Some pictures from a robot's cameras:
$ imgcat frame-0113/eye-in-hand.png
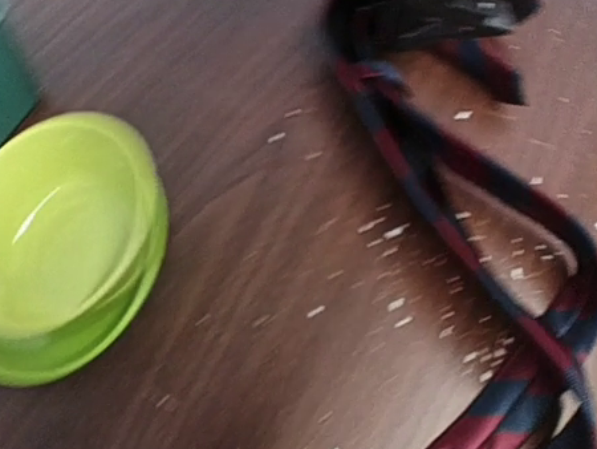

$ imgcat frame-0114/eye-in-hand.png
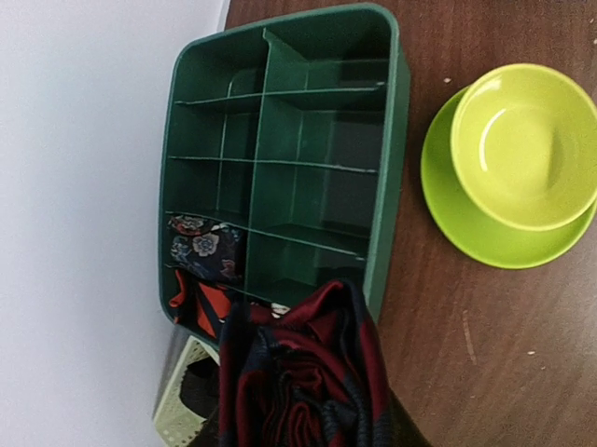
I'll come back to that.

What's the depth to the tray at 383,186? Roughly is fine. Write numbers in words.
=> One hundred ninety-one millimetres
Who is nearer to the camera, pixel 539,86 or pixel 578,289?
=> Pixel 539,86
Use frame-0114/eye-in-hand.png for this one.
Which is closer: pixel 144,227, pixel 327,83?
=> Pixel 327,83
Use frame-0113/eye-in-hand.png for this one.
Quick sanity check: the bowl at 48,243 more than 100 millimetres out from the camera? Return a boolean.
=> True
